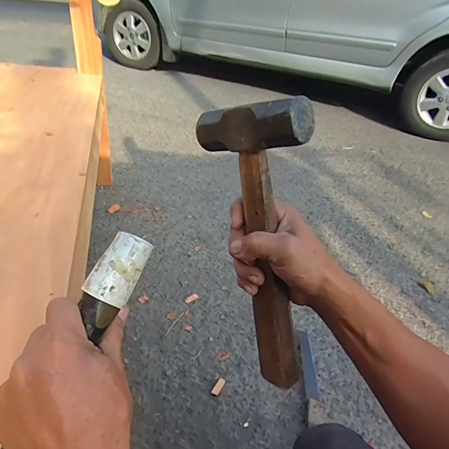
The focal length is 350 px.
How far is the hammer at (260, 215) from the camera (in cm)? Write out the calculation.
Edges: (281, 98), (281, 389)
Actual span across the view ≈ 29.6 cm
Span in pixels = 389 − 98 = 291 px
Distance = focal length × actual span ÷ span in pixels = 350 × 29.6 ÷ 291 = 35.6 cm
